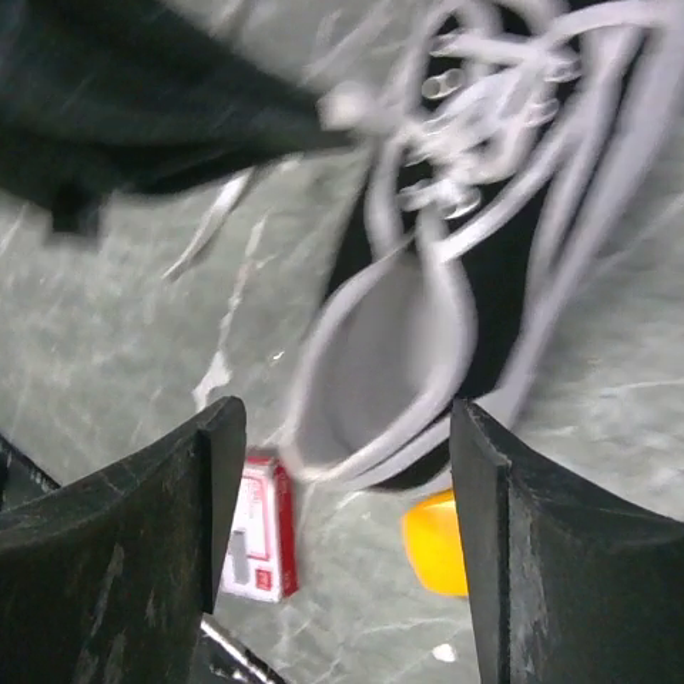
(1) How far must the arm move sideways so the gripper is aligned with the black-and-white sneaker at (529, 103)? Answer in centimetres.
Solution: right by 5.7 centimeters
(2) Tell me the along-axis distance from the gripper's tips to the black-and-white sneaker at (529, 103). Answer in centimetres.
Solution: 10.5 centimeters
